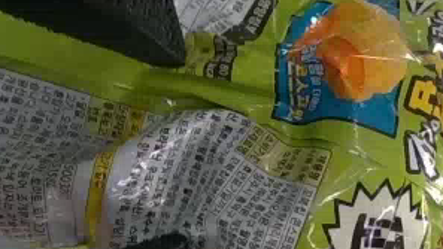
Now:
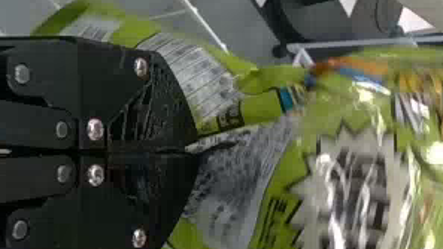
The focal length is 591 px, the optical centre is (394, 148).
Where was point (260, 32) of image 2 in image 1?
out of view
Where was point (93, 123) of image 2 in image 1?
moved
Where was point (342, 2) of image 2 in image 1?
out of view
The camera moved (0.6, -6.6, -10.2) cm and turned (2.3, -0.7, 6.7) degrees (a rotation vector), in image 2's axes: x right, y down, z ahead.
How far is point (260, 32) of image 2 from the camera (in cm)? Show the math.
In image 1: out of view, so can't triangulate
Depth ≈ 196.2 cm
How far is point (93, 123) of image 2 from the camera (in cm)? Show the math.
In image 1: it moved, so can't triangulate
Depth ≈ 13.2 cm
